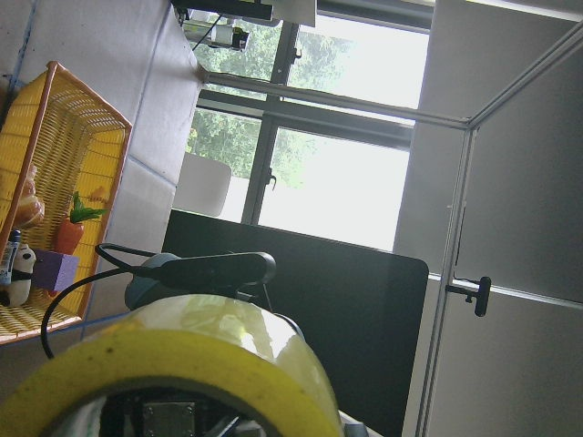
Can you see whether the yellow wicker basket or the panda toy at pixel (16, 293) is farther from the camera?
The yellow wicker basket.

